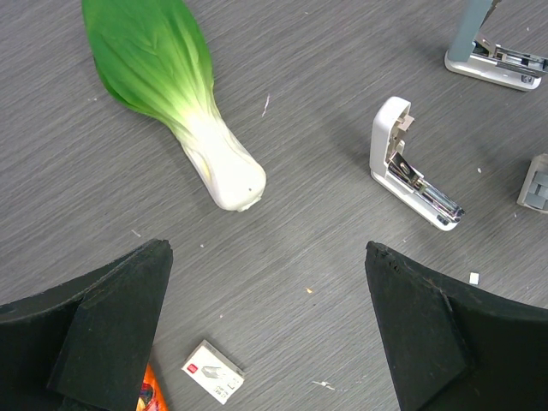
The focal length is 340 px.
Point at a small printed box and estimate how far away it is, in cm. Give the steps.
Location: (210, 368)
Endpoints: (192, 353), (235, 390)
Span in the image = sqrt((235 - 192)^2 + (390 - 353)^2) = 57 px
Physical span: about 5.3 cm
Distance from the camera = focal length * physical span / span in the image = 340 * 5.3 / 57 = 31.6 cm
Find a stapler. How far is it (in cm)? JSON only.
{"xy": [392, 171], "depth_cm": 32.2}
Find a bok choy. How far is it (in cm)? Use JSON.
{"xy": [147, 43], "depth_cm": 28.3}
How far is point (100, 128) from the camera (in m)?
0.34
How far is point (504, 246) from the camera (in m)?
0.36
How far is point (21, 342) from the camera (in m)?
0.06
